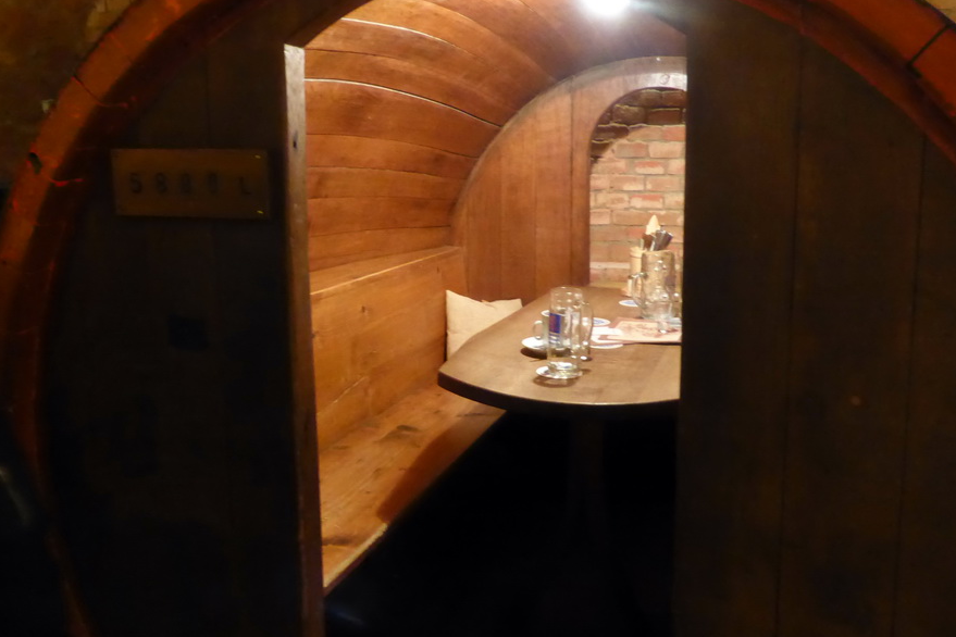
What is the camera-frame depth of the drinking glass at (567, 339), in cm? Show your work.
Opposite edges: (565, 286), (561, 381)
Physical span across the line of sight ≈ 32.1 cm
Span in pixels = √((565 − 561)² + (381 − 286)²) = 95 px
Focal length ≈ 790 px
Distance from the camera = focal length × physical span ÷ span in pixels = 790 × 32.1 ÷ 95 = 266.9 cm
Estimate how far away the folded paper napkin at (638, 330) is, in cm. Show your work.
Opposite edges: (594, 330), (681, 330)
Physical span across the line of sight ≈ 35.0 cm
Span in pixels = 681 − 594 = 87 px
Distance from the camera = focal length × physical span ÷ span in pixels = 790 × 35.0 ÷ 87 = 317.8 cm
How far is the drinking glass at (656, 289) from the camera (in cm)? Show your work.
Opposite edges: (655, 250), (657, 321)
Physical span across the line of sight ≈ 30.6 cm
Span in pixels = √((657 − 655)² + (321 − 250)²) = 71 px
Distance from the camera = focal length × physical span ÷ span in pixels = 790 × 30.6 ÷ 71 = 340.5 cm
